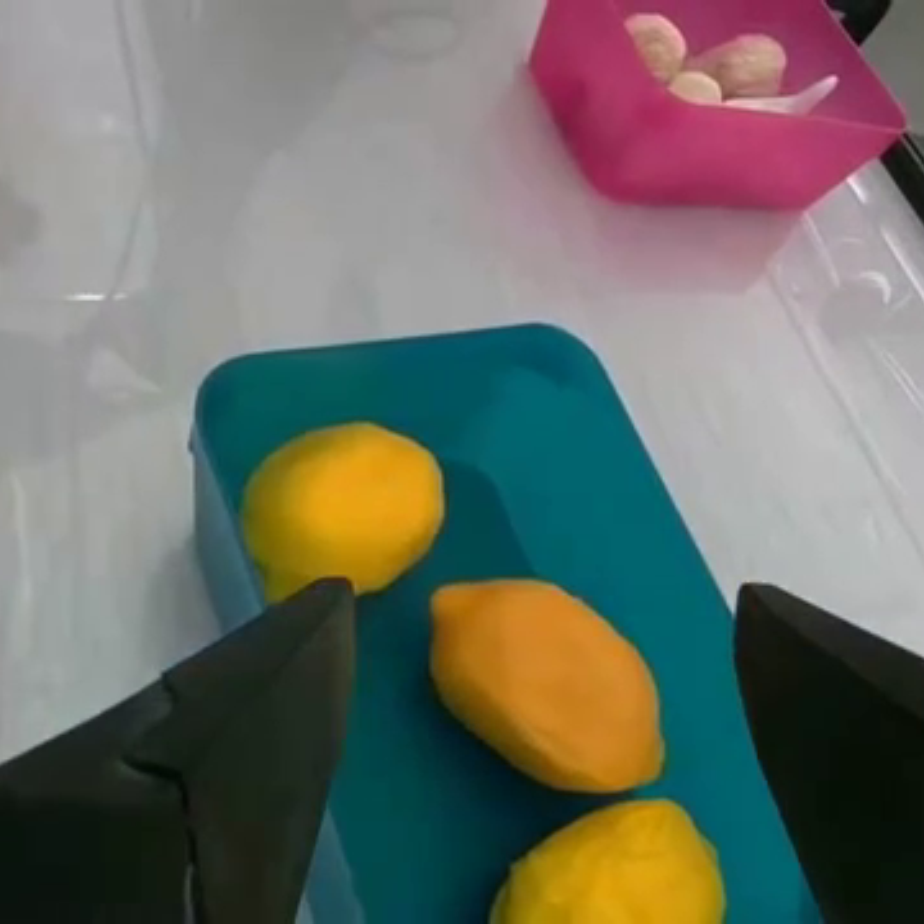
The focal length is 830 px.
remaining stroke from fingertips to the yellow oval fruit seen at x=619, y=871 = 6cm.
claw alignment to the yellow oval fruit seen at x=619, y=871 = 3cm right, then 11cm down.
